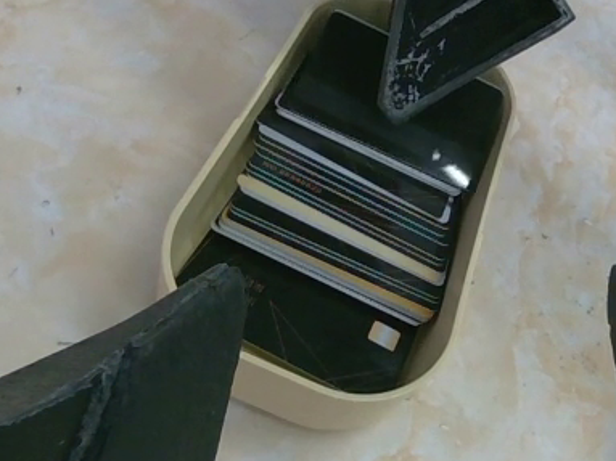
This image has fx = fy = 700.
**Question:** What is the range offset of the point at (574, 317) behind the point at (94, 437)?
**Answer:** 21.2 cm.

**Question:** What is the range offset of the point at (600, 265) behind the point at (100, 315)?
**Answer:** 6.5 cm.

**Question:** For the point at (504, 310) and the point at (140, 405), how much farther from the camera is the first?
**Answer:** 19.3 cm.

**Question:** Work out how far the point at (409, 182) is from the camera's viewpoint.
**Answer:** 28.8 cm.

